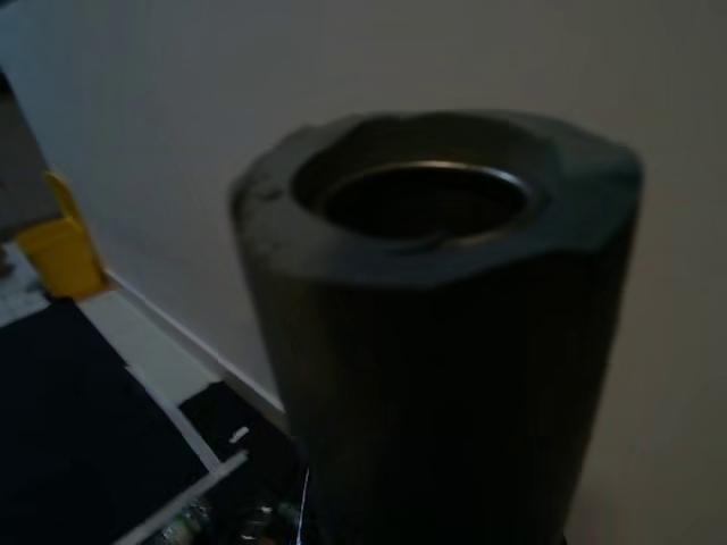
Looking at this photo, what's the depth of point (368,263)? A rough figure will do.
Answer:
7 cm, roughly.
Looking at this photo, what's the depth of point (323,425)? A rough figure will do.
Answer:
8 cm, roughly.
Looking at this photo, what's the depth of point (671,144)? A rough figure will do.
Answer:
32 cm, roughly.
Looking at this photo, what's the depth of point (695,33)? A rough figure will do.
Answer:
29 cm, roughly.
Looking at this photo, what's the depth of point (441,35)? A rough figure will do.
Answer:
41 cm, roughly.
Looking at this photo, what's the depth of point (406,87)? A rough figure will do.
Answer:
46 cm, roughly.
